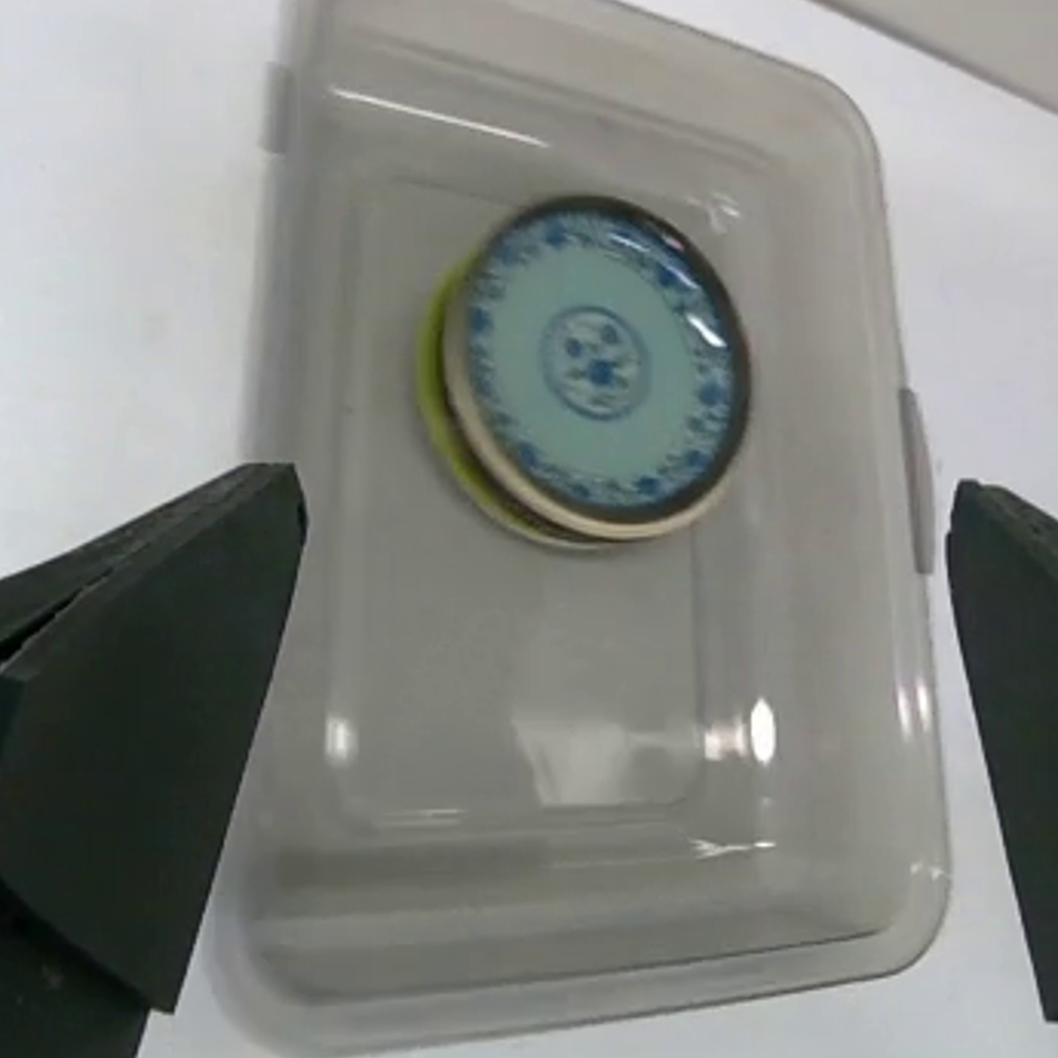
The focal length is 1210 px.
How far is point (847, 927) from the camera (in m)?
0.499
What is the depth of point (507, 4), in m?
0.544
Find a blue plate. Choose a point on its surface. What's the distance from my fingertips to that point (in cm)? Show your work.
Where the fingertips would meet: at (616, 502), depth ≈ 14.9 cm
Blue plate: at (593, 348), depth ≈ 54.6 cm
Ahead = object depth − fingertip depth = 54.6 − 14.9 = 39.7 cm
Right of the fingertips ≈ -2.6 cm
Down from the fingertips ≈ -2.5 cm
Total distance = √(ahead² + right² + down²) = √(39.7² + (-2.6)² + (-2.5)²) = 39.9 cm
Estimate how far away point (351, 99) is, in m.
0.574
